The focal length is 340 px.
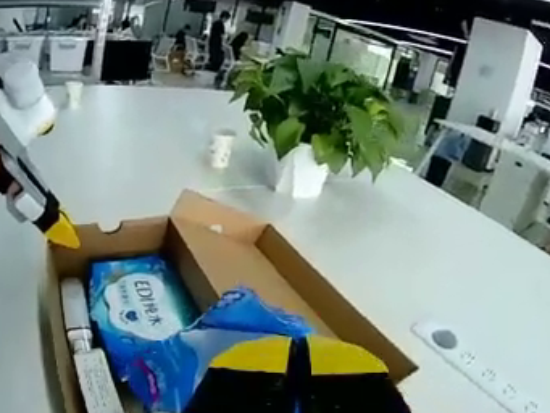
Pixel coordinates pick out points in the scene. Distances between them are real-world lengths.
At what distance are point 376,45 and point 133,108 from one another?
530.9 cm

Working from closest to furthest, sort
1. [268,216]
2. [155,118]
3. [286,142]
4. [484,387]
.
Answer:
1. [484,387]
2. [286,142]
3. [268,216]
4. [155,118]

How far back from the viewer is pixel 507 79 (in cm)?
414.7

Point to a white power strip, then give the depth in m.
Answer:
[487,379], 0.345 m

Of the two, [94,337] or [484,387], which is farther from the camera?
[484,387]

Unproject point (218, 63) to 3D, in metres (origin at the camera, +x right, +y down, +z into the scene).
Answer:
(-1.036, -2.513, 5.629)

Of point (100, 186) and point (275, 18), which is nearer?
point (100, 186)

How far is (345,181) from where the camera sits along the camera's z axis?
0.908 m

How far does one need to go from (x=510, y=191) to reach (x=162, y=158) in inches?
117.99

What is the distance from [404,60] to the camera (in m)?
5.205

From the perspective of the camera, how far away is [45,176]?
0.580m

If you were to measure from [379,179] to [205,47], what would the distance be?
18.127 ft

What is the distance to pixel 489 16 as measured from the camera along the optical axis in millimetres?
4259

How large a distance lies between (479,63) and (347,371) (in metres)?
5.971

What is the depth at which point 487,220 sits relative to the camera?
86.3cm

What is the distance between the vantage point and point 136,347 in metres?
0.284

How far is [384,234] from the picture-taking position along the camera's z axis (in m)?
0.675

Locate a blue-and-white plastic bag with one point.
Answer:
(215, 347)

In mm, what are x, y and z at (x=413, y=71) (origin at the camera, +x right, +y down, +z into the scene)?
(2428, -2344, 5296)
